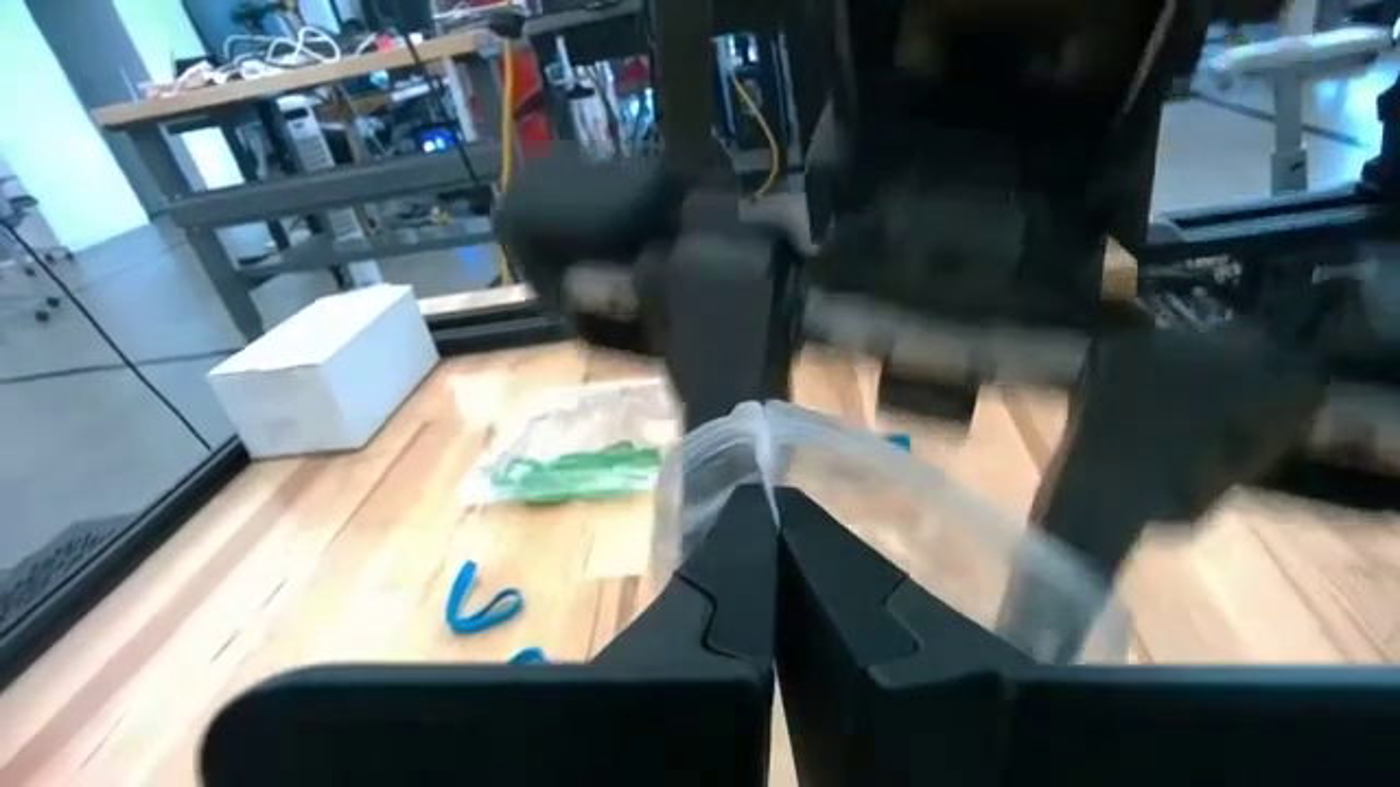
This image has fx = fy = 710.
the small cardboard box at pixel (313, 385) width, estimated: 17.8 cm
direct distance the plastic bag at pixel (585, 440)–the small cardboard box at pixel (313, 385): 21.6 cm
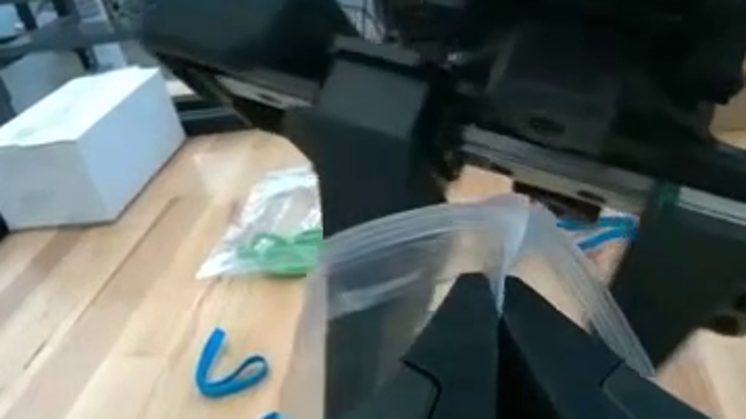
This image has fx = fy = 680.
direct distance the small cardboard box at pixel (73, 157)–the plastic bag at pixel (271, 238): 18.5 cm
